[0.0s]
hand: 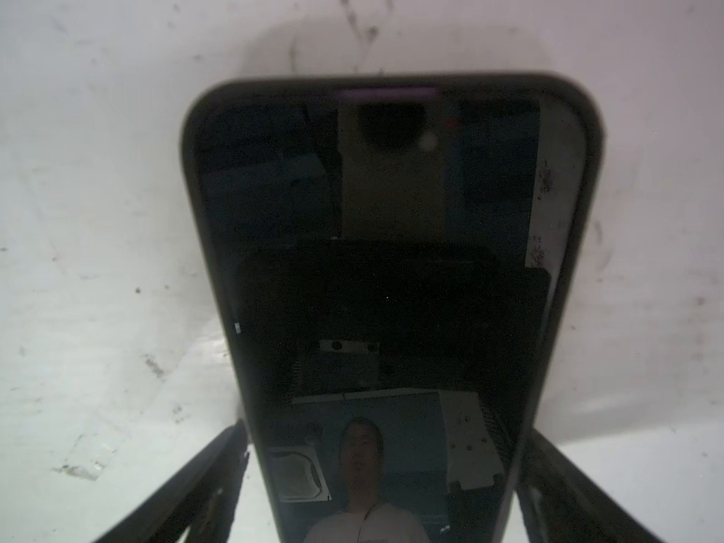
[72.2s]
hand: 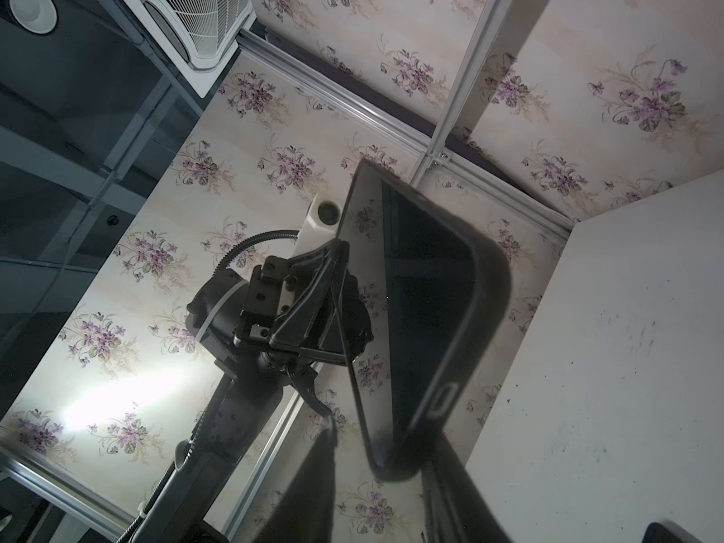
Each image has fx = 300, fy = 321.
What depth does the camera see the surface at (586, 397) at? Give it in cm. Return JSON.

{"answer_cm": 43.4}

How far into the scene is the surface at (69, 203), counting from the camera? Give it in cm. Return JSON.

{"answer_cm": 218.6}

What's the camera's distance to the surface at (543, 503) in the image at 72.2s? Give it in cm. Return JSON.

{"answer_cm": 42.1}

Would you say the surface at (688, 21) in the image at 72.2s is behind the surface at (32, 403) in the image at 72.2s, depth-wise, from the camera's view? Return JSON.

{"answer": false}

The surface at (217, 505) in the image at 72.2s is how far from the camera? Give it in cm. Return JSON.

{"answer_cm": 69.4}

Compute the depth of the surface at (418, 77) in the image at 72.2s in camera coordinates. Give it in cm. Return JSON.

{"answer_cm": 67.3}

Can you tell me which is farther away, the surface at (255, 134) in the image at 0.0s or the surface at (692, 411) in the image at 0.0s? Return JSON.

{"answer": "surface at (692, 411) in the image at 0.0s"}

